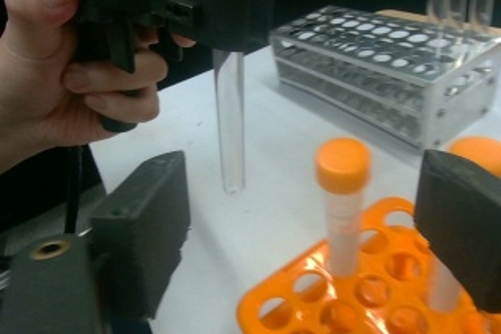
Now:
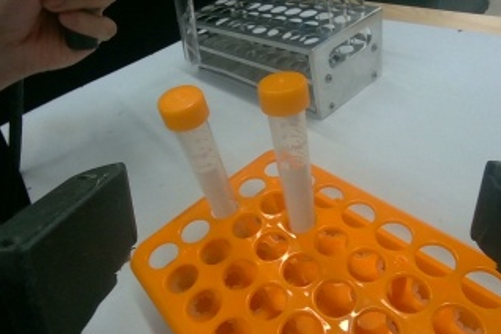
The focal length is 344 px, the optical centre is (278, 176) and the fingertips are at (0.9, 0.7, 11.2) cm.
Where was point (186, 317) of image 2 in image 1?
out of view
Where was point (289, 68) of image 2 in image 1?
[391, 97]
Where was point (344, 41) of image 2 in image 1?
[463, 74]
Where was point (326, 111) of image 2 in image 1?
[431, 147]
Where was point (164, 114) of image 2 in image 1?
[321, 171]
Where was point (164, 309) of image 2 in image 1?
out of view
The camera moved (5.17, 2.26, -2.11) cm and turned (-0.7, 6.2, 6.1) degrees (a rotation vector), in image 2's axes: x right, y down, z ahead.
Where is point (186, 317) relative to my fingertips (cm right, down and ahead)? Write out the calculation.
Match in image 1: out of view, so can't triangulate
Estimated depth ≈ 16.1 cm
Right of the camera = (x - centre x) × depth / focal length = (186 - 278) × 16.1 / 344 = -4.3 cm
Down from the camera = (y - centre y) × depth / focal length = (317 - 176) × 16.1 / 344 = 6.6 cm
Offset = (right, down, depth) - fingertips = (-4.3, 6.6, 16.1) - (0.9, 0.7, 11.2) = (-5.2, 5.9, 4.9) cm
Would the fingertips close on that exact spot? no
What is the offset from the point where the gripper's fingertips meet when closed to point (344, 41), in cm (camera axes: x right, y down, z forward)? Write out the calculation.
Match in image 1: (463, 74)
Lens distortion: small
With the camera's turn undone = (463, 74) rotated by (0.7, -6.2, -6.1) degrees = (407, 58)
Parallax in x = 407 - 344 = 63 px
Pixels from centre = 407 - 278 = 129 px
Depth = (focal length × move right - pixels from centre × move ahead) / parallax = (344 × 5.17 - 129 × (-2.11)) / 63 = (1778.48 - (-272.19)) / 63 = 2050.67 / 63 = 32.6 cm
Right of the camera = (x - centre x) × depth / focal length = (344 - 278) × 32.6 / 344 = 6.3 cm
Down from the camera = (y - centre y) × depth / focal length = (41 - 176) × 32.6 / 344 = -12.8 cm
Offset = (right, down, depth) - fingertips = (6.3, -12.8, 32.6) - (0.9, 0.7, 11.2) = (5.4, -13.5, 21.4) cm
Would the fingertips close on that exact spot? no
